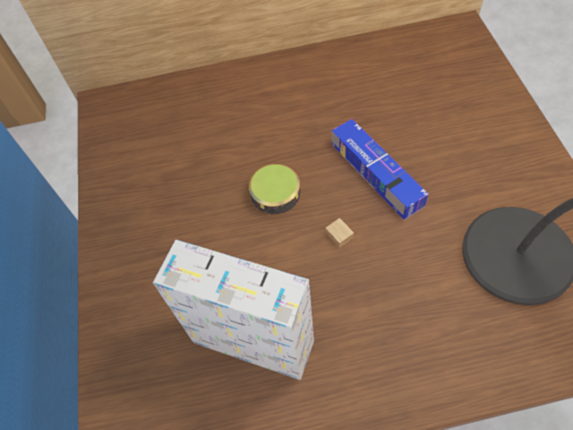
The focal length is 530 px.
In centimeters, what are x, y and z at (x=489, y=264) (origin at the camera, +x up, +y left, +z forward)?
(-7.4, -30.4, 79.1)

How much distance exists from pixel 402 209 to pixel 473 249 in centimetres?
12.4

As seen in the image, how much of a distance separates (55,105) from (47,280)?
1005 millimetres

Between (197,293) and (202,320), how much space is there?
0.082 meters

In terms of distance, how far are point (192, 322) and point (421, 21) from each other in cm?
80.6

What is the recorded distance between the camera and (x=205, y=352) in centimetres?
77.0

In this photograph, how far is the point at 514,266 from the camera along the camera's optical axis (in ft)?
2.581

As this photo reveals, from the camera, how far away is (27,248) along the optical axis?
1.116m

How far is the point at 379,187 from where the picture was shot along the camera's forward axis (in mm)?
879

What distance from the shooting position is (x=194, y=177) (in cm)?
93.9

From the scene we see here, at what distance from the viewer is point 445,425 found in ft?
2.281

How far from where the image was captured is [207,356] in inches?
30.19

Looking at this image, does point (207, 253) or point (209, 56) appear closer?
point (207, 253)

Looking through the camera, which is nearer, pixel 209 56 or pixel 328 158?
pixel 328 158

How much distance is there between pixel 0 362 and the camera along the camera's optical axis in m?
0.916

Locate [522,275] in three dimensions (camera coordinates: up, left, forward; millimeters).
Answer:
(-89, -347, 778)

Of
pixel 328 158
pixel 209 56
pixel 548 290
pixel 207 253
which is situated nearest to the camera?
pixel 207 253

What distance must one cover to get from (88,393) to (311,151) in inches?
20.89

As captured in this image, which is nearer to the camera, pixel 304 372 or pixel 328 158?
pixel 304 372

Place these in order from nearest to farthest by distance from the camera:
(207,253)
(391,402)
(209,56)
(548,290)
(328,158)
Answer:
(207,253) → (391,402) → (548,290) → (328,158) → (209,56)

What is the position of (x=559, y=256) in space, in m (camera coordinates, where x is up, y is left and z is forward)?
(-0.062, -0.407, 0.790)

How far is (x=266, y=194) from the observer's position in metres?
0.866

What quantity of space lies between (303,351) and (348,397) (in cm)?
9.6
